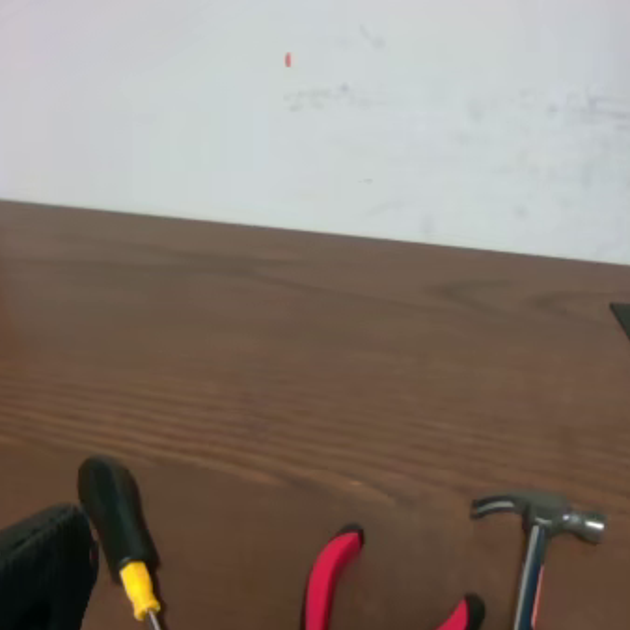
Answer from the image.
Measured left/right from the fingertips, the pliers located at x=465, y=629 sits 3.2 cm right.
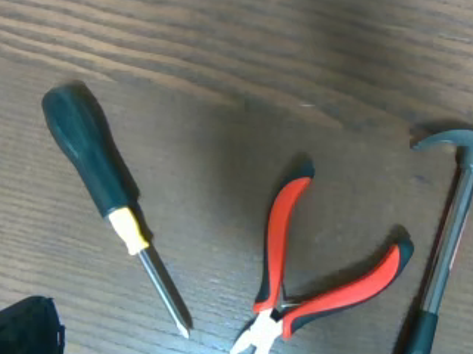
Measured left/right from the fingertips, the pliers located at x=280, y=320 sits 0.6 cm left.
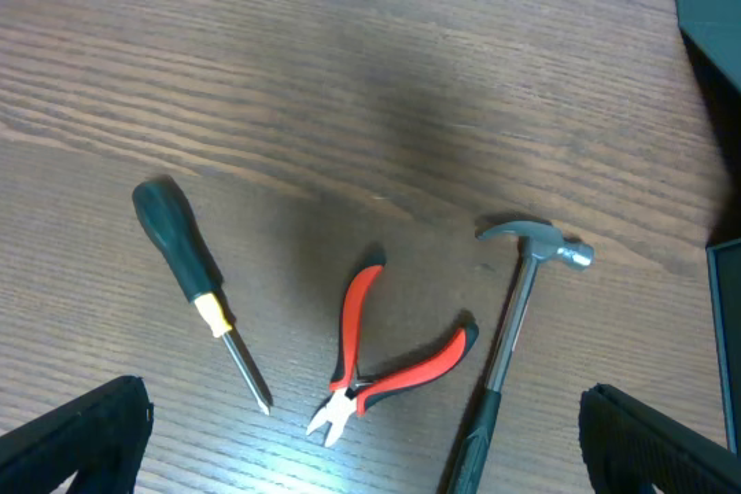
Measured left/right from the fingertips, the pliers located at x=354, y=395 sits 0.7 cm left.
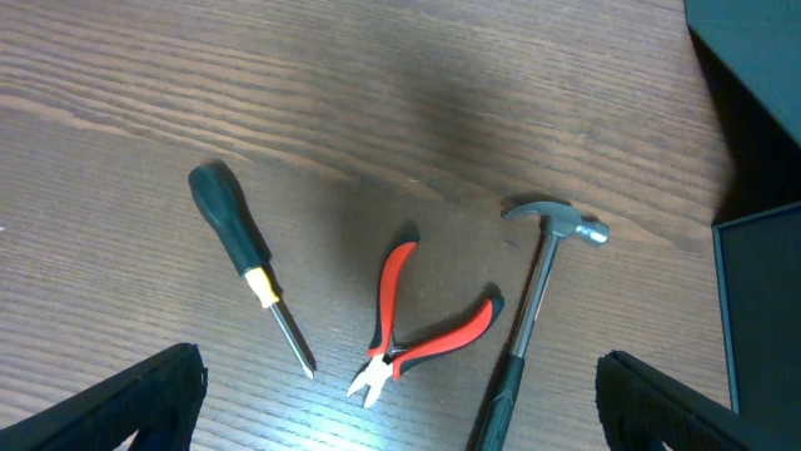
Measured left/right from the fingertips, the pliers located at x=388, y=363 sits 0.8 cm left.
